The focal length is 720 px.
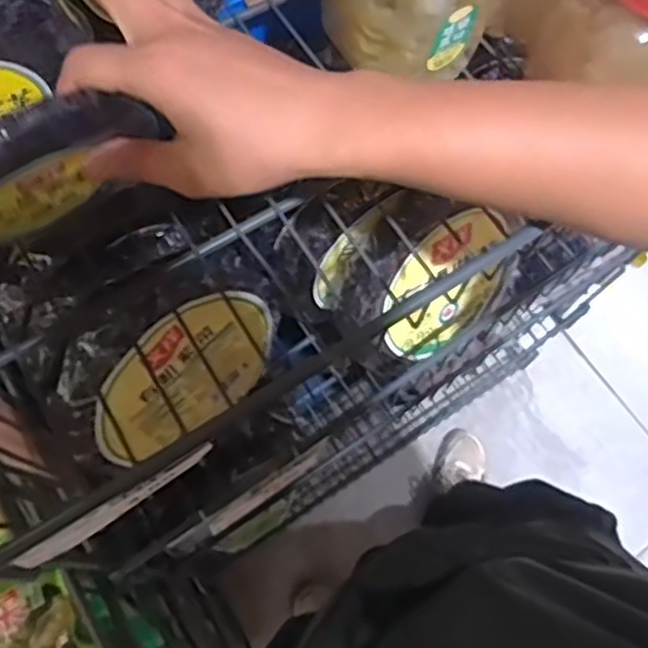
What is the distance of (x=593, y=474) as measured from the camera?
1594 mm

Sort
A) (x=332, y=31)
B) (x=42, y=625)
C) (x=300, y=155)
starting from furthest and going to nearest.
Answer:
(x=42, y=625) > (x=332, y=31) > (x=300, y=155)

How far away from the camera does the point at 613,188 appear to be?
315 mm

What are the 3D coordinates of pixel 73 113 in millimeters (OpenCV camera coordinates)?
(-120, -102, 335)

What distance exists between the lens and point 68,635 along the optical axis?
57.6 centimetres

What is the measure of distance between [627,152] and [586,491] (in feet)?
4.636

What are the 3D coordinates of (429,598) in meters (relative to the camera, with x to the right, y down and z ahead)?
(0.072, 0.183, 0.514)

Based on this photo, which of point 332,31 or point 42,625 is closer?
point 332,31

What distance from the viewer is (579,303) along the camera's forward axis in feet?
4.200

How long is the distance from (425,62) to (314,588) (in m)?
1.198

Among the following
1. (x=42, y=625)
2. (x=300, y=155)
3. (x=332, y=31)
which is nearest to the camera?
(x=300, y=155)

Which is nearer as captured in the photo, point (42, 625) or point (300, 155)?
point (300, 155)

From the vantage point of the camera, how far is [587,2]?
1.332 ft

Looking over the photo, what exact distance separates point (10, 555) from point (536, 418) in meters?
1.436

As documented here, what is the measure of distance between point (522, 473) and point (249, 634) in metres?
0.639

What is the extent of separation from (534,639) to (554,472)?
4.179 ft

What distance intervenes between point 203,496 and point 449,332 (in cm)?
29.1

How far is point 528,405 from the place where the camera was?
1627mm

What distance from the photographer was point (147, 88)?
0.325 metres

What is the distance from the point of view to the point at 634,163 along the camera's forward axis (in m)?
0.308

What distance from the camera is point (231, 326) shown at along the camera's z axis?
2.044 ft

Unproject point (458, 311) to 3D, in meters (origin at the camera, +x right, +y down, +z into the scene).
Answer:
(0.133, -0.015, 0.704)

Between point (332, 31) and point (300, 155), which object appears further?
point (332, 31)
